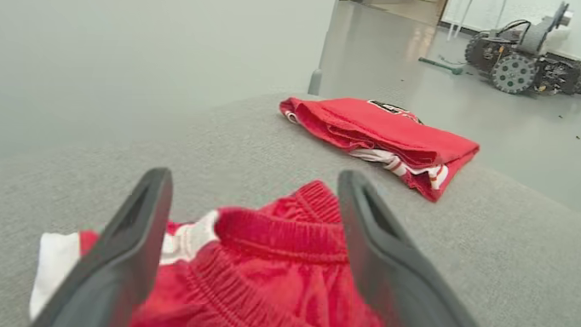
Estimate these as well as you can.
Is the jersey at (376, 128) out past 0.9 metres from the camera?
No.
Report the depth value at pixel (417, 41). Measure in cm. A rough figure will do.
Depth: 300 centimetres.
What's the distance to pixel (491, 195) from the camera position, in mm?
470 millimetres from the camera.
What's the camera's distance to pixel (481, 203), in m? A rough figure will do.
It's about 0.44 metres away.
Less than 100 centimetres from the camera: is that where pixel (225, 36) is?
Yes.
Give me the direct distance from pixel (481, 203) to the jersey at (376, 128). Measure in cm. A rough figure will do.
My estimate is 13 centimetres.
